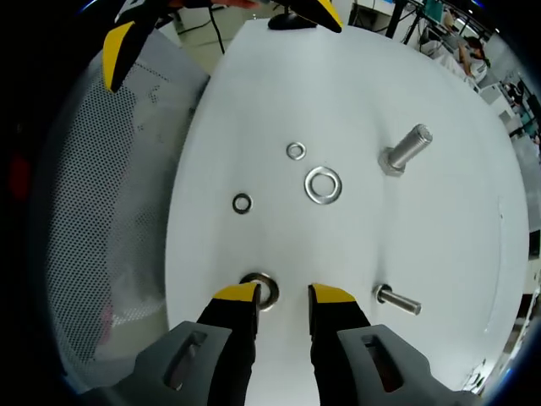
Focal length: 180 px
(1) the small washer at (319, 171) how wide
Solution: 3.5 centimeters
